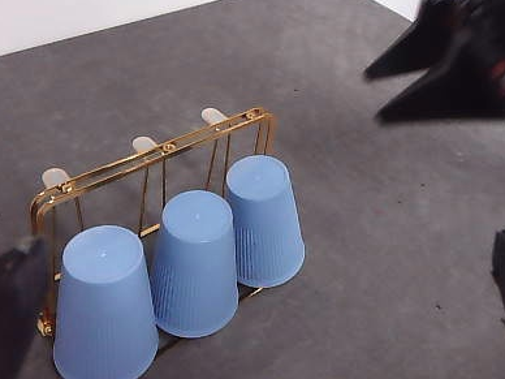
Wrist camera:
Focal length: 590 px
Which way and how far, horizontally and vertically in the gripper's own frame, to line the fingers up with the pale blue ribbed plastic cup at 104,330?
The gripper should go 12.4 centimeters to the left and 23.2 centimeters down.
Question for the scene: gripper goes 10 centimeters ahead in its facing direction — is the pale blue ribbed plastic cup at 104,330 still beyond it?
Yes.
